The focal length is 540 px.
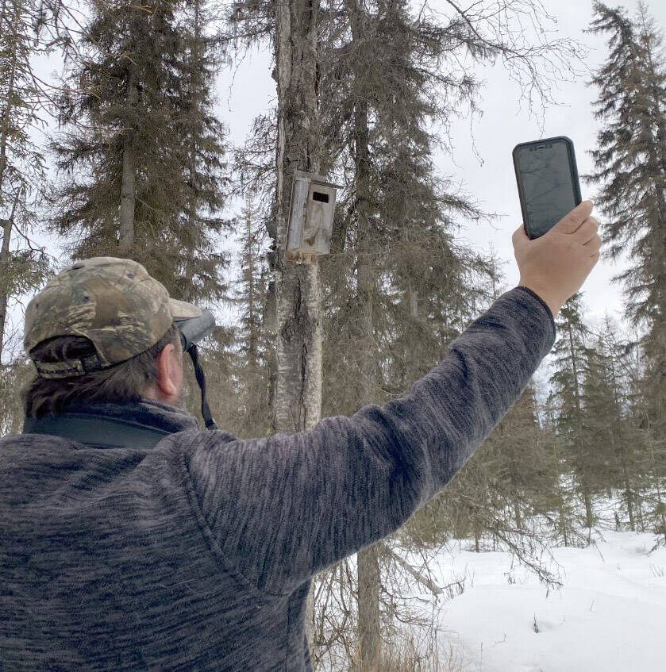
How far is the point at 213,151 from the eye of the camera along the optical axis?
11102 mm

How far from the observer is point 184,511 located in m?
0.82

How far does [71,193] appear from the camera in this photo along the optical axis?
953 cm

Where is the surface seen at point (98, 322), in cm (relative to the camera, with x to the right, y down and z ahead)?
(-46, -3, 104)

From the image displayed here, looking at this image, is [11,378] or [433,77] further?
[11,378]

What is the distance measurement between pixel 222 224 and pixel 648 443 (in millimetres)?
17087

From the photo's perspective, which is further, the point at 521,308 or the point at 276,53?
the point at 276,53

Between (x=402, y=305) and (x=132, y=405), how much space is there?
6.40m

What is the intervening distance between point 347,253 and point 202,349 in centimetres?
527

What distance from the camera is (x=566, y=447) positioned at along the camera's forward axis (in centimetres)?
2053

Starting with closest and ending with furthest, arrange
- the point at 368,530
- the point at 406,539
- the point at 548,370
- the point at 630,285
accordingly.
the point at 368,530 < the point at 406,539 < the point at 630,285 < the point at 548,370

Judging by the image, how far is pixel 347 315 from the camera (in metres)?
6.80

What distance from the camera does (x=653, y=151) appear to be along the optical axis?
41.3ft

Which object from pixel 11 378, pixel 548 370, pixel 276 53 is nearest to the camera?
pixel 276 53

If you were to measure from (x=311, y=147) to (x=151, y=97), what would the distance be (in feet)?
23.9

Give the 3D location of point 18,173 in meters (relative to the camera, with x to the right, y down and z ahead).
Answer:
(-4.15, -2.15, 7.06)

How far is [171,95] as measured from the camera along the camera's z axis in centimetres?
1000

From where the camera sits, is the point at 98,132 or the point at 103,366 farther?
the point at 98,132

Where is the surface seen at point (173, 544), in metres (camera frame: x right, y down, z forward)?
(-0.24, 0.32, 0.81)

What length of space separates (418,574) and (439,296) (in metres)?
3.30

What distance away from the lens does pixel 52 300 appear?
3.51 ft

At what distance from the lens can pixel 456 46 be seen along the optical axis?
197 inches

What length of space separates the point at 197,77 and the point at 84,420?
10.5 metres
